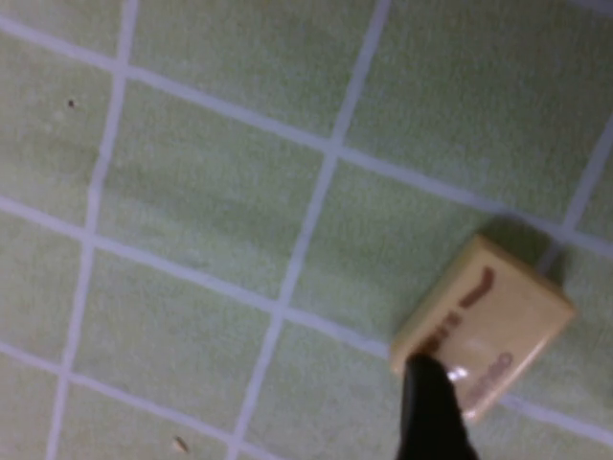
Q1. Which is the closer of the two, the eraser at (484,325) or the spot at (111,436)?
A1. The eraser at (484,325).

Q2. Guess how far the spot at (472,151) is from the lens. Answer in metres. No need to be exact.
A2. 0.12 metres.

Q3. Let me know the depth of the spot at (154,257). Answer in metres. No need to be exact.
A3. 0.14 metres.

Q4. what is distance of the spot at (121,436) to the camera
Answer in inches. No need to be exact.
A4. 6 inches.

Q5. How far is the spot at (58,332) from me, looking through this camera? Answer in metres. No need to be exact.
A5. 0.15 metres.

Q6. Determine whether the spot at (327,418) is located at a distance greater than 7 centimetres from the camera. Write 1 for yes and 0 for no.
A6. 1

